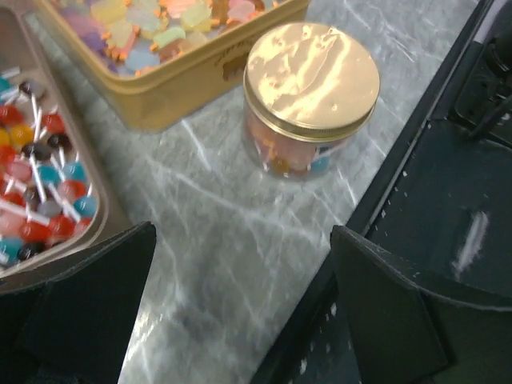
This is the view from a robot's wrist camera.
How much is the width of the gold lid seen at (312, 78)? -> I'd put it at 8.0cm.
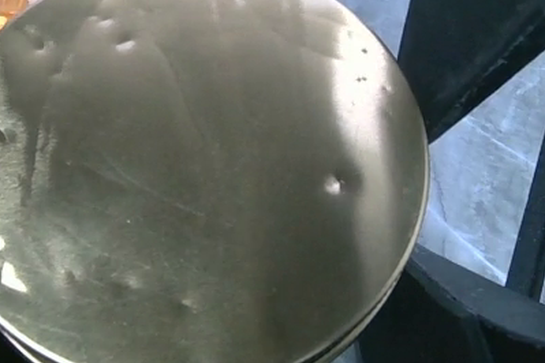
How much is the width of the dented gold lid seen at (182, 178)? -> I'd put it at 7.6cm.
